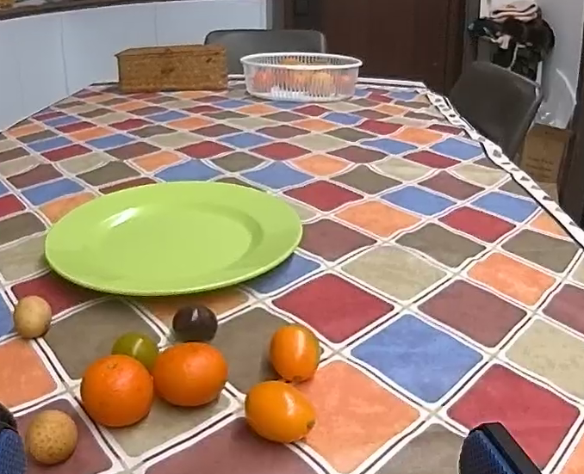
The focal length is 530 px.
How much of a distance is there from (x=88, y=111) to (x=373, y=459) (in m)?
0.954

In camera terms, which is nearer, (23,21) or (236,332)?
(236,332)

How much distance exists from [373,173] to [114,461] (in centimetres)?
49.7

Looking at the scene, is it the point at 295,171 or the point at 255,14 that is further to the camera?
the point at 255,14

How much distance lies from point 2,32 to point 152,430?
5.958ft

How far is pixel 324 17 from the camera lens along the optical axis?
8.177 ft

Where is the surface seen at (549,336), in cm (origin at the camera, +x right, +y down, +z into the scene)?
(19.0, 7.0, 35.2)

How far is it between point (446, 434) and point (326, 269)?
0.625 ft

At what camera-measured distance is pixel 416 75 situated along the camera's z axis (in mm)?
2591

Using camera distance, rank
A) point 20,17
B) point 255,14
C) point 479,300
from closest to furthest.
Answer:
point 479,300 < point 20,17 < point 255,14

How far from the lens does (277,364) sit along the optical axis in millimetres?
300

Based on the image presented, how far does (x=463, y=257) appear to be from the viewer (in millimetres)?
457

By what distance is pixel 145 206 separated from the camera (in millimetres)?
509

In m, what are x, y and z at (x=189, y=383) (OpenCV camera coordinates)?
(-0.053, 0.076, 0.267)

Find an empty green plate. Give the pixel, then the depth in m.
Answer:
(172,235), 0.468 m

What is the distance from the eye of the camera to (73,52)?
2.117m

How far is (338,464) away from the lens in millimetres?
248

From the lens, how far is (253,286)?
40.1cm
